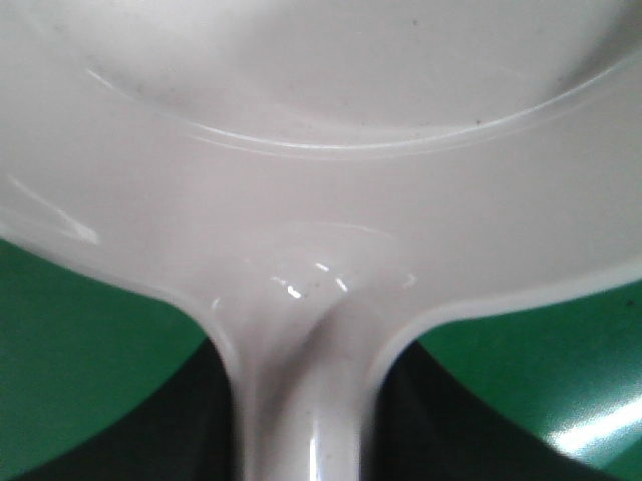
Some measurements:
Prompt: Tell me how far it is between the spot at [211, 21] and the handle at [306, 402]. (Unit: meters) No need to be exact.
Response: about 0.09 m

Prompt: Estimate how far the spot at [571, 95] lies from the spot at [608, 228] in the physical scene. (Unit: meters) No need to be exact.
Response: about 0.03 m

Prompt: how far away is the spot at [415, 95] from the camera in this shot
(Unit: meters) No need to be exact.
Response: about 0.12 m

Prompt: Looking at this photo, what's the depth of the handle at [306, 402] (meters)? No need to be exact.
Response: about 0.11 m

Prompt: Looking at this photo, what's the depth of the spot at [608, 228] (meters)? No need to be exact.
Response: about 0.10 m

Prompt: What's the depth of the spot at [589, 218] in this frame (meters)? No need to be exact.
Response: about 0.10 m

